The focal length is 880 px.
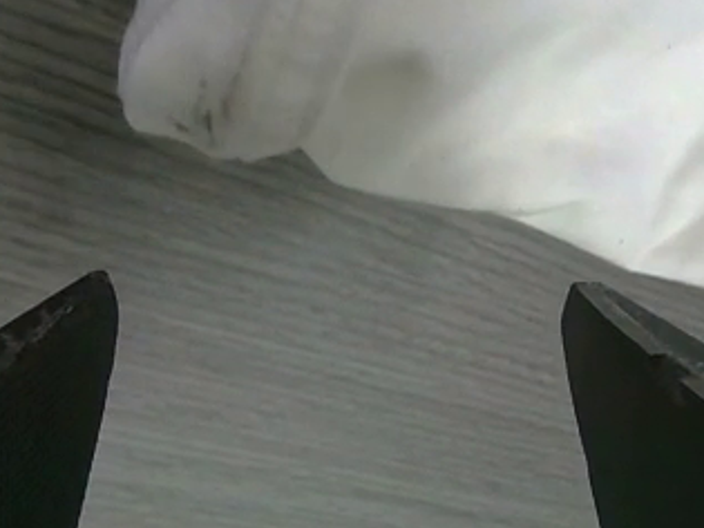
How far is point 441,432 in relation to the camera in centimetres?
21.8

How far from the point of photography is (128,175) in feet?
0.54

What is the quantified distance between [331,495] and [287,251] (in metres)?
0.07

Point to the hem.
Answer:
[206, 104]

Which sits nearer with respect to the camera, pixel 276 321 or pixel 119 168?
pixel 119 168

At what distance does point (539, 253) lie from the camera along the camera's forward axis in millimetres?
206

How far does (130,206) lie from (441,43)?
6.9cm

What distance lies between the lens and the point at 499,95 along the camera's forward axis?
18.4 centimetres

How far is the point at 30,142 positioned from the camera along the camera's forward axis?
0.509 ft

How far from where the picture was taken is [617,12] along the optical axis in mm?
186

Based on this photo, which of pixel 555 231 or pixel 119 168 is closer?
pixel 119 168

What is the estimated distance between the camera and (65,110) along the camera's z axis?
0.15 m

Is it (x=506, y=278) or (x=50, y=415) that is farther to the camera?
(x=506, y=278)

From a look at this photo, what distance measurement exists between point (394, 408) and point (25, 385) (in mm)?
110

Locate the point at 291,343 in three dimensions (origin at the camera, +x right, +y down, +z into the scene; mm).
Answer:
(-13, 17, 192)

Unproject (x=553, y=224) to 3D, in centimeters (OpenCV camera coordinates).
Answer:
(4.6, -0.9, 20.1)

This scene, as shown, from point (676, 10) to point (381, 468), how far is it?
0.13m

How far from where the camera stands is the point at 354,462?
21.2 centimetres
